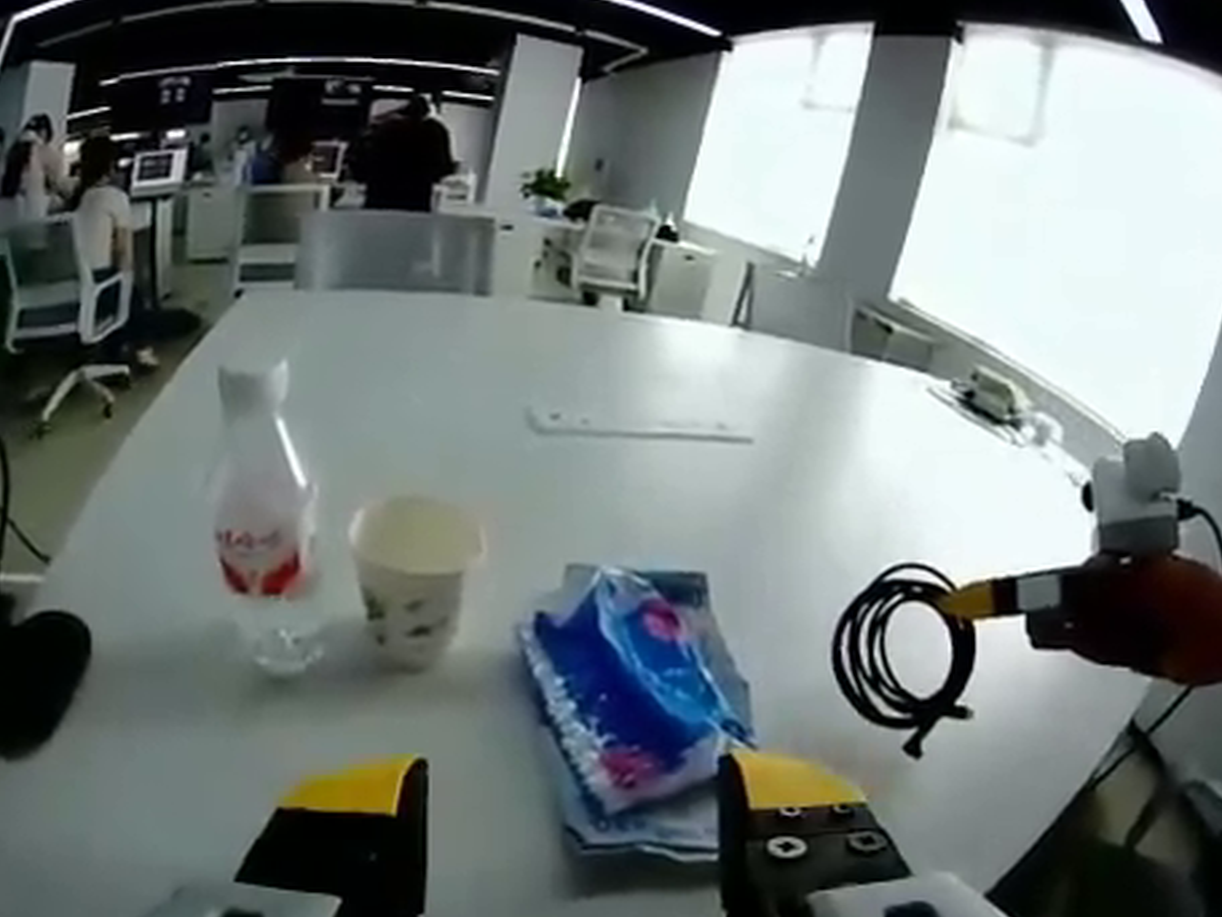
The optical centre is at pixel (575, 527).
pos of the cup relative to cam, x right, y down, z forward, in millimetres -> (-91, 18, 317)
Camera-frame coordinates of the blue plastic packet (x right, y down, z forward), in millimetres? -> (35, 104, 274)
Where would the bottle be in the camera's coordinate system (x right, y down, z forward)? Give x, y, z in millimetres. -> (-138, -10, 225)
